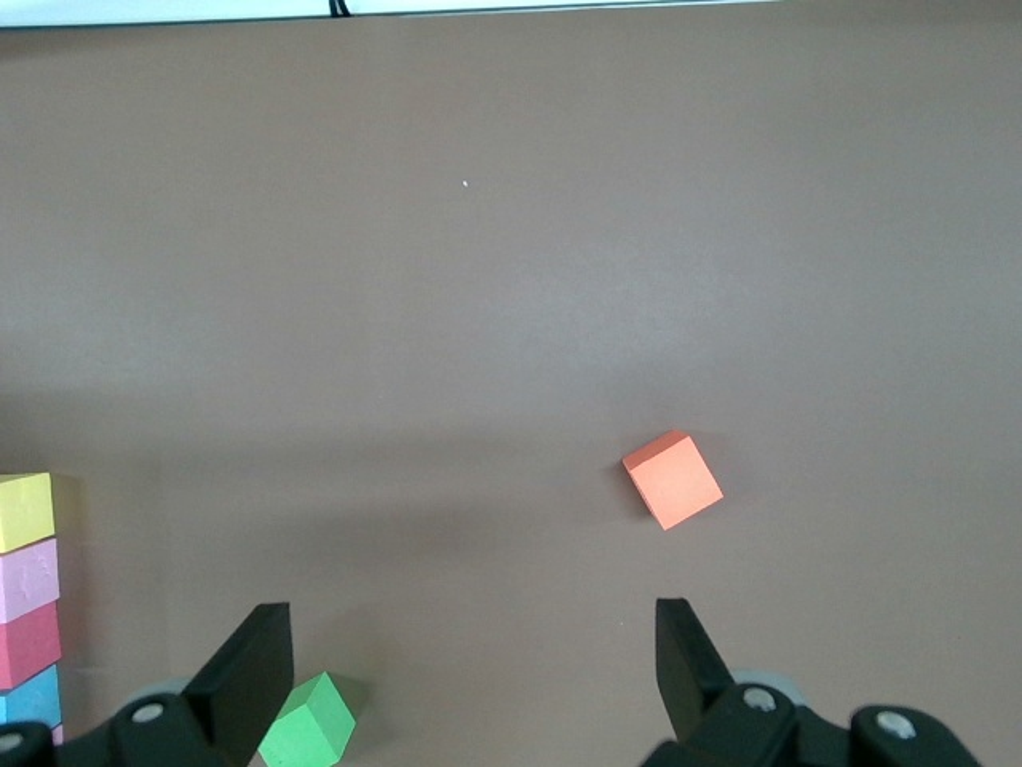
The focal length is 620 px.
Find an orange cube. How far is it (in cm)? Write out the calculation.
Location: (674, 476)
Edge pixels: (651, 441), (694, 515)
Size in pixels = √((694 - 651)² + (515 - 441)²) = 86 px
Physical size ≈ 7.7 cm
Depth = focal length × physical size / size in pixels = 620 × 7.7 / 86 = 55.5 cm
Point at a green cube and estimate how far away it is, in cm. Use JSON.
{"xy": [307, 723], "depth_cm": 55.0}
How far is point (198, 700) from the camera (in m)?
0.113
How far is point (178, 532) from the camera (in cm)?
60.6
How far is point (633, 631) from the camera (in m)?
0.605
